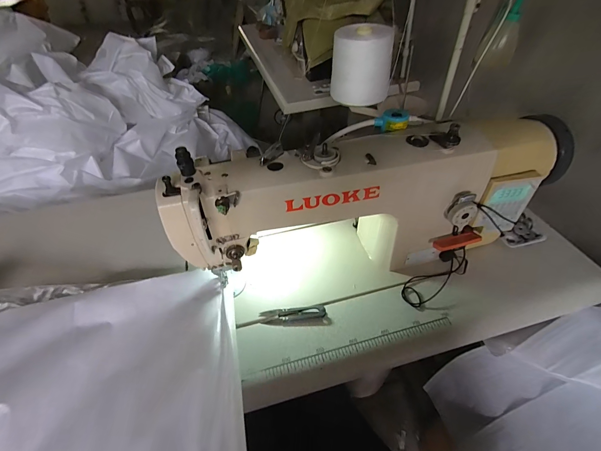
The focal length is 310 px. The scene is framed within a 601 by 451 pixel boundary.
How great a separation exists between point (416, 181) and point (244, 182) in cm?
23.5

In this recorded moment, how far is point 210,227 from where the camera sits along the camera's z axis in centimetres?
38.8

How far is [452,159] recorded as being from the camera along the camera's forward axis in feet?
1.364

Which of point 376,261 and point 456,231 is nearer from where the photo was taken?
point 456,231

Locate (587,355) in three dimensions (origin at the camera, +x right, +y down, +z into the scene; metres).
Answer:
(0.514, 0.233, 0.548)

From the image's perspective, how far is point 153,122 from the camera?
1161 mm

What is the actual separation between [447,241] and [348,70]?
51.4cm

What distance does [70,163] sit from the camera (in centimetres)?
88.4

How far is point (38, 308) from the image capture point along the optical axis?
1.570ft

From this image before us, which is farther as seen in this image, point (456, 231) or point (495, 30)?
point (495, 30)

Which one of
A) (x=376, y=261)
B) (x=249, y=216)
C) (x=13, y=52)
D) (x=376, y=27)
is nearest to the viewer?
(x=249, y=216)

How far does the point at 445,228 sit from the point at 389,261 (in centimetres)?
10.7

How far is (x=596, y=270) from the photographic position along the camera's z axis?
0.543m

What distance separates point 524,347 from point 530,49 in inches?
30.46

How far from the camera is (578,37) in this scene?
759 mm

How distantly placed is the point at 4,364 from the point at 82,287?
13.4 cm

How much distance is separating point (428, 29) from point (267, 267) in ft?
3.783

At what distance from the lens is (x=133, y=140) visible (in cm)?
103.1

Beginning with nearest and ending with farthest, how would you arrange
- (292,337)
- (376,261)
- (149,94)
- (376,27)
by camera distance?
(292,337) → (376,261) → (376,27) → (149,94)

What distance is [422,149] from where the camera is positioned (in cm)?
41.9

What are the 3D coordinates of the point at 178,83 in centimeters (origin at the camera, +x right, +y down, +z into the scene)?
(-48.3, -56.2, 121.3)

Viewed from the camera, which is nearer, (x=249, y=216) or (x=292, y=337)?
(x=249, y=216)

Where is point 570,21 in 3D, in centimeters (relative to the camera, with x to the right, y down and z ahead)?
(68.7, -51.9, 77.8)
